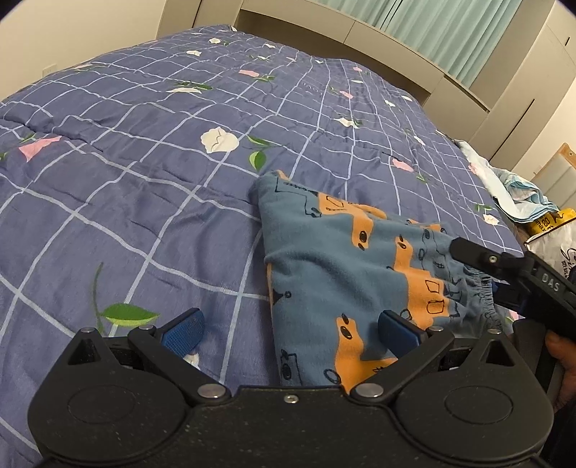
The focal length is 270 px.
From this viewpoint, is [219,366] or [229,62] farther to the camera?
[229,62]

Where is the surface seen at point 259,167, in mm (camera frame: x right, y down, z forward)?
(-32, -78, 251)

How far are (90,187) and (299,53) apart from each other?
110.7 centimetres

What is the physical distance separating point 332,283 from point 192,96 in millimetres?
315

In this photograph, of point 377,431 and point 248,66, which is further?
point 248,66

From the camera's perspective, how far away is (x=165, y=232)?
172mm

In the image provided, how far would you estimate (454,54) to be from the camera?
145.9 cm

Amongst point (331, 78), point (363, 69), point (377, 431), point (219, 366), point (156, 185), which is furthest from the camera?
point (363, 69)

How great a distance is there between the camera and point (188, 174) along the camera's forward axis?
0.212 metres

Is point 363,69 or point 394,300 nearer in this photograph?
point 394,300

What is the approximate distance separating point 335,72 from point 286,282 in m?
0.991

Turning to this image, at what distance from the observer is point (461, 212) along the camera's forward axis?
0.386 m

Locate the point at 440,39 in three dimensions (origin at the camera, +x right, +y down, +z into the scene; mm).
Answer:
(1183, -1659, 1402)

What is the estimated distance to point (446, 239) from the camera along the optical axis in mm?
213

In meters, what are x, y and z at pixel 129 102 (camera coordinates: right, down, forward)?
(-0.200, -0.180, 0.251)

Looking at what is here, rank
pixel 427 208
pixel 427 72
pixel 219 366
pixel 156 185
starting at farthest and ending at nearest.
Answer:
1. pixel 427 72
2. pixel 427 208
3. pixel 156 185
4. pixel 219 366

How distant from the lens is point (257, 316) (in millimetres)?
151

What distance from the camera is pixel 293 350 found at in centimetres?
12.6

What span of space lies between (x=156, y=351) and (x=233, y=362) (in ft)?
0.206

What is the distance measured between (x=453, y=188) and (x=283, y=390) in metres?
0.524

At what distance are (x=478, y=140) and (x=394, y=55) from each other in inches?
36.35

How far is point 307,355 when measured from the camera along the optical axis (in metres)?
0.124

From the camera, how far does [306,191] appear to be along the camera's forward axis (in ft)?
0.662
